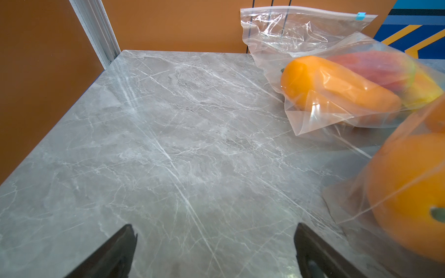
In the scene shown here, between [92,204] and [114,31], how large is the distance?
38.6 centimetres

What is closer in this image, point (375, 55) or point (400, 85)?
point (400, 85)

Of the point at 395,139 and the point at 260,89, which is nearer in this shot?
the point at 395,139

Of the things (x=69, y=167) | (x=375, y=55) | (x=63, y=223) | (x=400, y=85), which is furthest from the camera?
(x=375, y=55)

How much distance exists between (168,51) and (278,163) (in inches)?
13.66

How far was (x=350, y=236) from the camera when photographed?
16.1cm

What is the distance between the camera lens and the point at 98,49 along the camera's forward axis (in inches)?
14.57

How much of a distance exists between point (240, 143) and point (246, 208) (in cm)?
8.0

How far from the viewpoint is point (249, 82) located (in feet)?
1.031

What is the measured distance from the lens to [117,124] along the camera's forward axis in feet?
0.790

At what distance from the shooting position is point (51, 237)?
0.490 feet

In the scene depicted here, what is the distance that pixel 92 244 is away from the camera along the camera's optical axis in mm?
148

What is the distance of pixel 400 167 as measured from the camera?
113mm

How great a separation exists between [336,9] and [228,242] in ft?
1.466

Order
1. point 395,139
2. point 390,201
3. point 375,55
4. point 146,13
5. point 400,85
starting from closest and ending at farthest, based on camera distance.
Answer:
point 390,201, point 395,139, point 400,85, point 375,55, point 146,13

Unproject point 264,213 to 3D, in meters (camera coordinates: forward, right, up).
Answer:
(0.171, 0.043, -0.070)

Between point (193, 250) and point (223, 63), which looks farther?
point (223, 63)

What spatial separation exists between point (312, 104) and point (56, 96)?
412mm

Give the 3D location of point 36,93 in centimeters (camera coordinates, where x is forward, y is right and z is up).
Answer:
(24.9, -29.6, 6.7)

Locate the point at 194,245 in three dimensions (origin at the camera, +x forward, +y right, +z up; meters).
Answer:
(0.151, -0.026, -0.091)

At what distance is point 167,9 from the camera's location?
0.347 metres

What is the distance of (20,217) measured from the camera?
6.27 inches

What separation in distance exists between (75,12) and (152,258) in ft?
1.450
